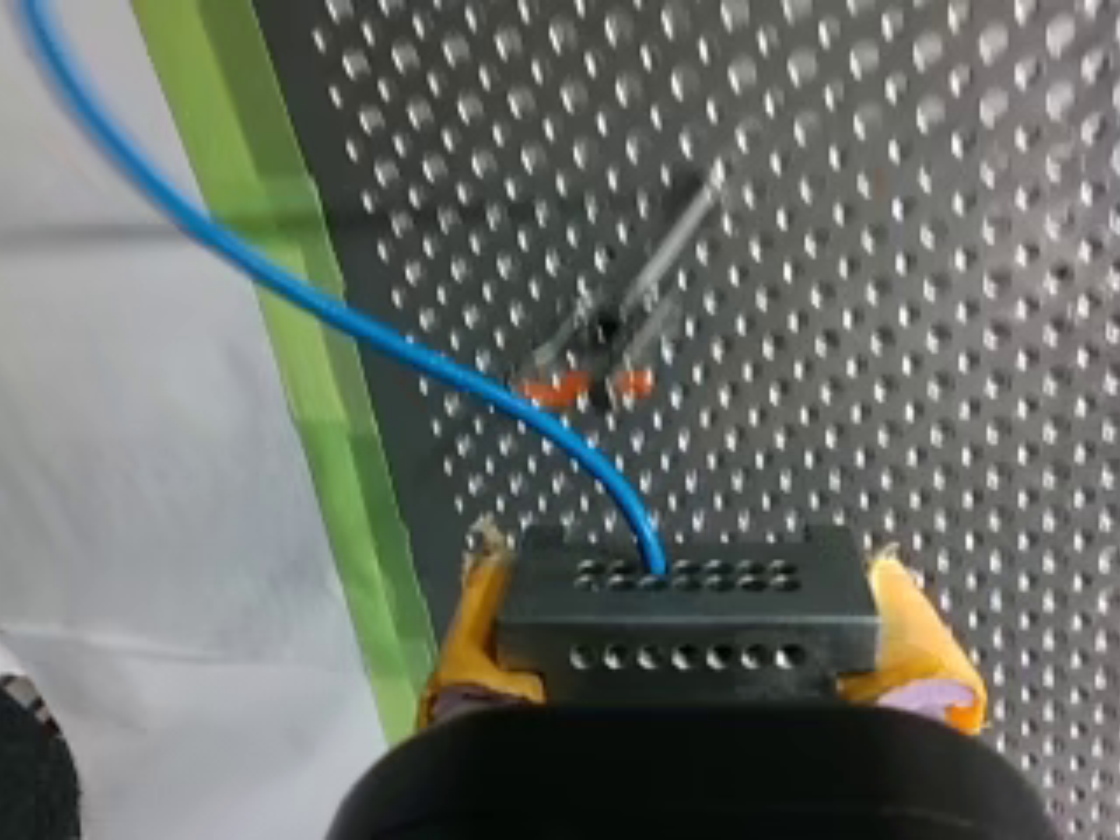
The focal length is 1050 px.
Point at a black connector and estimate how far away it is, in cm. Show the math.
Location: (694, 596)
Opposite edges: (498, 614), (876, 614)
Size in the image = 876 - 498 = 378 px
Physical size ≈ 4.1 cm
Distance from the camera = focal length × physical size / size in the image = 1050 × 4.1 / 378 = 11.4 cm
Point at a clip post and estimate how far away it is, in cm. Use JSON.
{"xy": [624, 323], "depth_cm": 26.8}
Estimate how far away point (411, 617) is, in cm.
51.6
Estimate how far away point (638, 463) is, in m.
0.439
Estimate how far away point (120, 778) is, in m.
0.665
